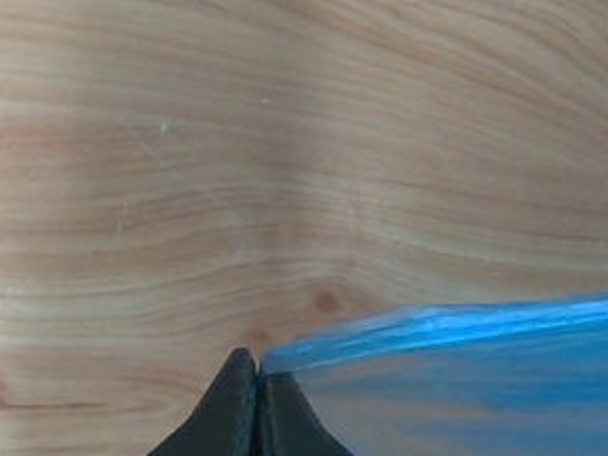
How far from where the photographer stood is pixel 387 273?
0.225 metres

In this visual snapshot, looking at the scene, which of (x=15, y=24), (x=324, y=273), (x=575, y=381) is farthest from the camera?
(x=575, y=381)

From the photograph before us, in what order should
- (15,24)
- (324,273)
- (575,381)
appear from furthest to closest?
(575,381) > (324,273) > (15,24)

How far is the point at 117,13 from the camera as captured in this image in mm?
207

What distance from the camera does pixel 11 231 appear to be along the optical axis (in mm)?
197

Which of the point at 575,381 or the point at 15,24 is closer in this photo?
the point at 15,24

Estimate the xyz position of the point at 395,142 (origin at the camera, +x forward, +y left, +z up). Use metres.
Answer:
(0.228, -0.022, 0.021)

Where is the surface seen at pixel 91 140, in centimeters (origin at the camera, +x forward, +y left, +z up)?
(20.3, 4.8, 2.0)

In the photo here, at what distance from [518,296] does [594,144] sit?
0.153 feet

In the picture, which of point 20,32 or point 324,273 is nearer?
point 20,32

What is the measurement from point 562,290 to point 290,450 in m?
0.156

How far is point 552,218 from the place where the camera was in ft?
0.792

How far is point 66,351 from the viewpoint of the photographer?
0.199 meters

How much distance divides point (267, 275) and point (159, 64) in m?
0.055

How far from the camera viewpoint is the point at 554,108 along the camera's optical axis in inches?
9.59

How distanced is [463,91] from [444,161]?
19 mm

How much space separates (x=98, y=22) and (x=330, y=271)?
0.259ft

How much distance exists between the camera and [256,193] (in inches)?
8.48

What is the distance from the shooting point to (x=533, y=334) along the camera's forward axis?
0.780ft

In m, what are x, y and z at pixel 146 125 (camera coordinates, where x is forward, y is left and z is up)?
(0.208, 0.036, 0.023)

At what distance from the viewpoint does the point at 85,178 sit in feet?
0.664

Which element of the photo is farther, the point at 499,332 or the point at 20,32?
the point at 499,332

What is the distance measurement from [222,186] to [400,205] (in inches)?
1.78
